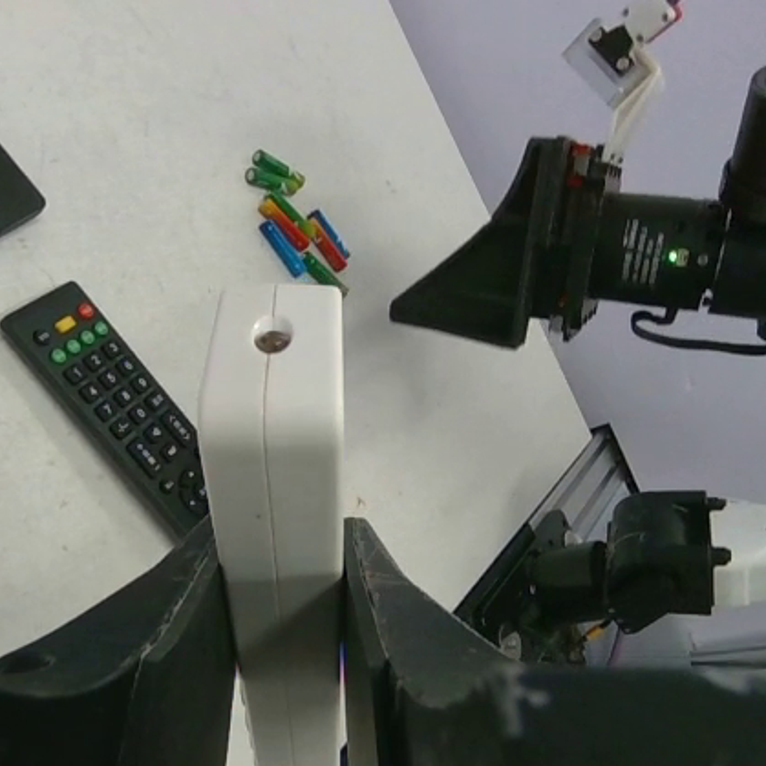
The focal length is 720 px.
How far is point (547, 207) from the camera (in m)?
0.338
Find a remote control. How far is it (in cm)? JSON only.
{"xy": [275, 421], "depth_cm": 9.2}
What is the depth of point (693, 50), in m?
0.656
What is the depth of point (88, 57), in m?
0.418
